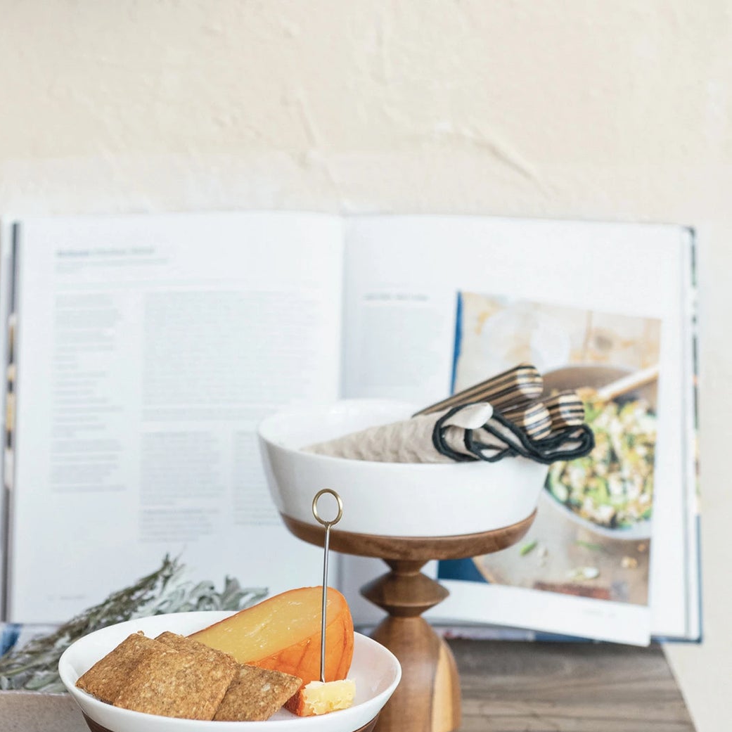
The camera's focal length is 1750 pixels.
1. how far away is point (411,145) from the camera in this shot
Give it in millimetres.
It's roughly 1104 mm from the lens.
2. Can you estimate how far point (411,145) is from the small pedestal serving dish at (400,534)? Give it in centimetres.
Around 30.3 cm, point to point.
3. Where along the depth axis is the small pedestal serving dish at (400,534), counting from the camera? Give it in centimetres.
Somewhere near 92.5 cm.
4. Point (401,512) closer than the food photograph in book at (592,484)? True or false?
True.
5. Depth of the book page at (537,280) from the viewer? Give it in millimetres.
Looks like 1101 mm.
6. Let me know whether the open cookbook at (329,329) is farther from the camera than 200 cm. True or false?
False.
